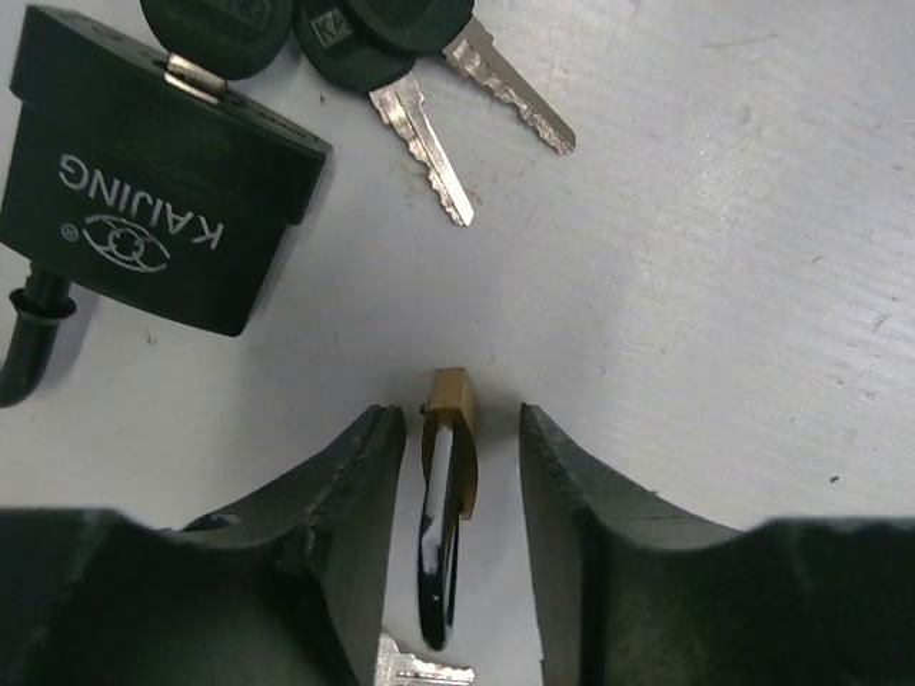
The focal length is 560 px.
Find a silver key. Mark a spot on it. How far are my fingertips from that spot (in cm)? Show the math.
Where the fingertips would meet: at (458, 416), depth ≈ 14.9 cm
Silver key: at (472, 53), depth ≈ 12.1 cm
Forward = object depth − fingertip depth = 12.1 − 14.9 = -2.8 cm
Right of the fingertips ≈ 0.3 cm
Down from the fingertips ≈ -8.2 cm
Total distance = √(forward² + right² + down²) = √((-2.8)² + 0.3² + (-8.2)²) = 8.7 cm
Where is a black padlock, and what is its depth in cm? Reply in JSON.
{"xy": [157, 193], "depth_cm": 10.9}
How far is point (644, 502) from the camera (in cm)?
8.3
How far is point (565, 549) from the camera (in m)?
0.080
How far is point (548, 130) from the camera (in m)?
0.127
